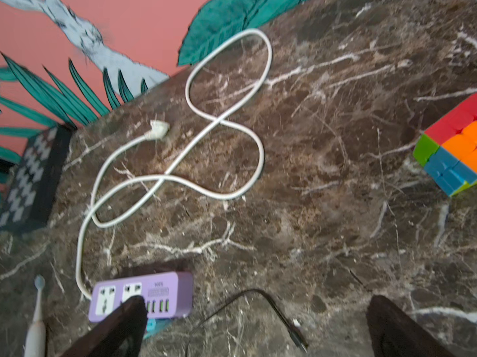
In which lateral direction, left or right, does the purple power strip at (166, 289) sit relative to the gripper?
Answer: Left.
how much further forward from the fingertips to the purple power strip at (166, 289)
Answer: ~13.2 centimetres.
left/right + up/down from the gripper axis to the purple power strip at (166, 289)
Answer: 11.5 centimetres to the left and 15.7 centimetres down.
